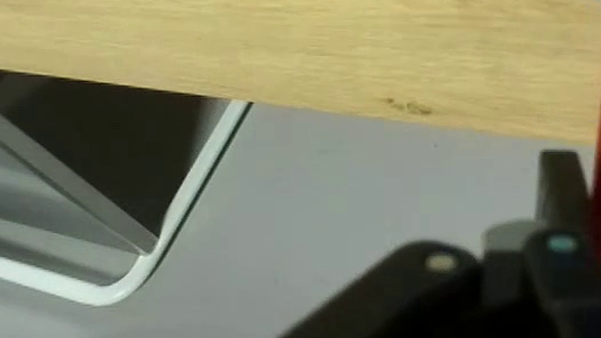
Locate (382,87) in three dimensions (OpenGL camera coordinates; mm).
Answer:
(38, 38, -391)

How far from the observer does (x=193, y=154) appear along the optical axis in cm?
98.5

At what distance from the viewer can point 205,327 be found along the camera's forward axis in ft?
2.703

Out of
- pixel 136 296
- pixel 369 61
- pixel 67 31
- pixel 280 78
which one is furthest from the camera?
pixel 136 296

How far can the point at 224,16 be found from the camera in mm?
400

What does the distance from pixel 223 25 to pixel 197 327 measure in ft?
1.569

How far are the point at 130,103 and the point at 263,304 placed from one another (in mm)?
284

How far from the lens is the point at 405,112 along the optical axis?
40.0 cm

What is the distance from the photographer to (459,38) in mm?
332

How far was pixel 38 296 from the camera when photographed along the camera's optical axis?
97.2 centimetres

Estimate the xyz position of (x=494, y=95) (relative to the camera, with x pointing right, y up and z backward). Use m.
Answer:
(0.083, 0.032, -0.355)

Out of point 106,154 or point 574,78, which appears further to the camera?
point 106,154

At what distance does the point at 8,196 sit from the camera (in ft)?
3.339

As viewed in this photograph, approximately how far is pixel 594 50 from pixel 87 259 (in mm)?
752

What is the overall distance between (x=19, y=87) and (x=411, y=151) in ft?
1.159

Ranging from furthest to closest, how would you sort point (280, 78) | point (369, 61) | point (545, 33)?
point (280, 78) → point (369, 61) → point (545, 33)

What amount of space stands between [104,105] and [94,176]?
7.6 cm

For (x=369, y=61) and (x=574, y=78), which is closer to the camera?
(x=574, y=78)

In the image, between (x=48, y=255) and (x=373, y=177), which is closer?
(x=373, y=177)

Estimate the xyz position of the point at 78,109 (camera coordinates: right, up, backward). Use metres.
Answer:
(-0.211, 0.060, -0.874)

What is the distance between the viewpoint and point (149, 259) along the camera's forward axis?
0.907 m

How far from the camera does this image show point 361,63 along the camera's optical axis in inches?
15.04

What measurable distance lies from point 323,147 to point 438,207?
6.53 inches
